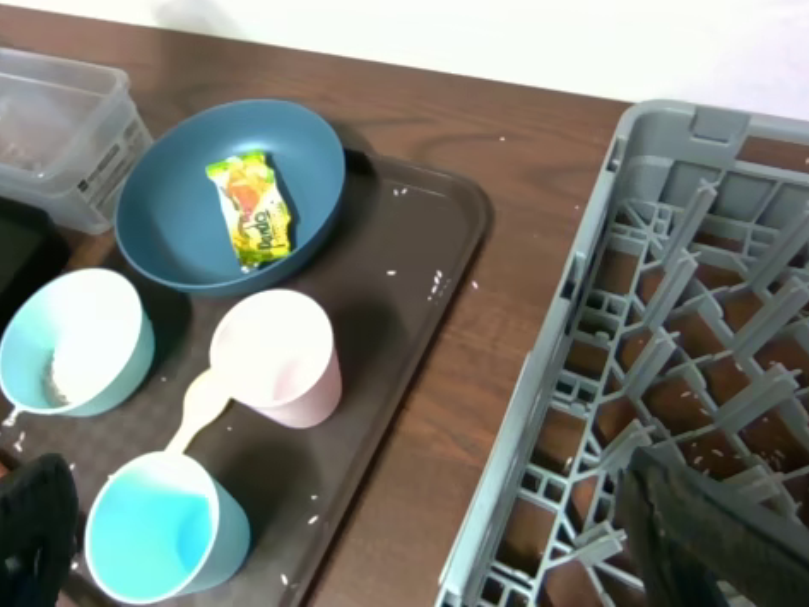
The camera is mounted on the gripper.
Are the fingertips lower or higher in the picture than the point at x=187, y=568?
Higher.

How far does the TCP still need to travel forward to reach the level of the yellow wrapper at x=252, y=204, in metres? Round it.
0.38m.

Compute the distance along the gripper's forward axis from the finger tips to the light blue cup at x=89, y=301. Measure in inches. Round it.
14in.

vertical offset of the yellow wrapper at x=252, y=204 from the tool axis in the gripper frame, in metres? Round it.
Down by 0.05m.

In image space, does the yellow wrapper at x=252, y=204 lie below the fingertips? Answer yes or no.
No.

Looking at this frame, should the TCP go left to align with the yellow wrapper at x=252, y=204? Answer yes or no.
Yes.

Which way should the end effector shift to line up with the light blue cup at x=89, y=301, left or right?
Left.

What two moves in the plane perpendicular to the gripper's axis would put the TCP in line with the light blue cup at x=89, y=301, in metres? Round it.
Left by 0.21m, down by 0.12m.

